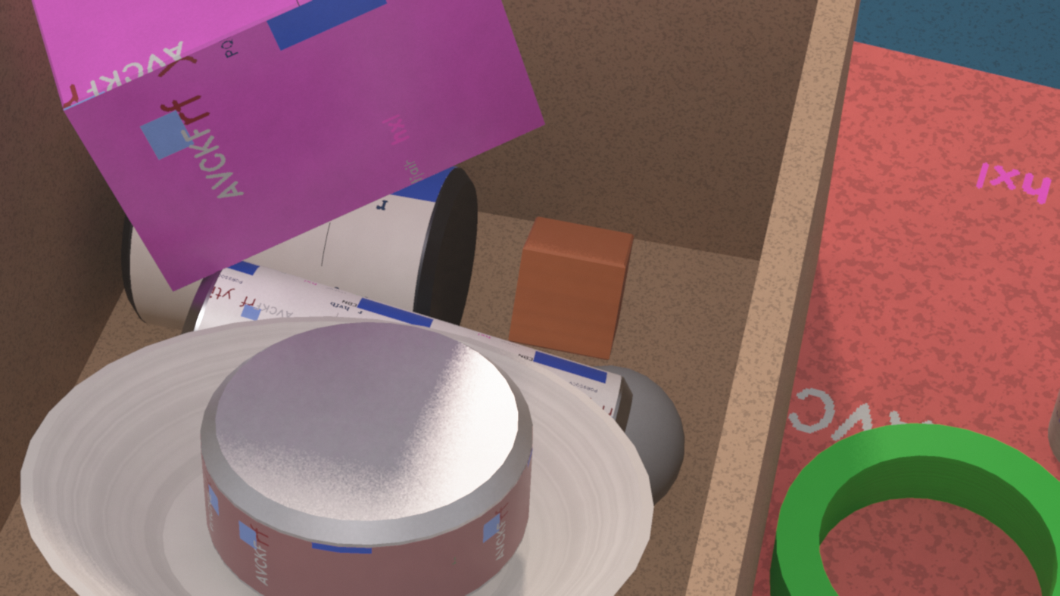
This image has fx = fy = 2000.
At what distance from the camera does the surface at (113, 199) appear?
71.6 centimeters
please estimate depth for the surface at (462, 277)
71.4 centimeters
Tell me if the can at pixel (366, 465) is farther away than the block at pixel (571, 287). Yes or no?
no
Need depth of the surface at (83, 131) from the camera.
54.6 centimeters
